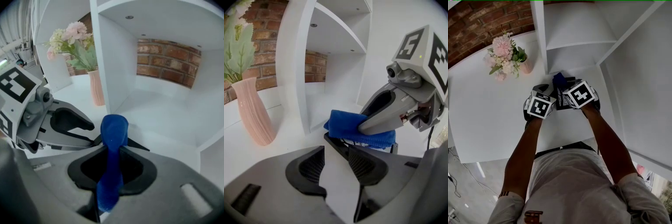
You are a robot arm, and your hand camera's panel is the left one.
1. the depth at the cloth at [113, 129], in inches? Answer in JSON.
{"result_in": 4.6}
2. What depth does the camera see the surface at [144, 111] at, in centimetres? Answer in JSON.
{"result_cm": 19.5}
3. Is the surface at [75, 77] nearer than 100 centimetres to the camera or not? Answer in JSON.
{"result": true}
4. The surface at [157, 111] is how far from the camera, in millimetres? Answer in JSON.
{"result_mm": 189}
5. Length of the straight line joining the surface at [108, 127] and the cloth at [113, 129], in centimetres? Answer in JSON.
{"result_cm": 1.1}
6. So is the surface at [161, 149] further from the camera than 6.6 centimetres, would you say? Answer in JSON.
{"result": true}
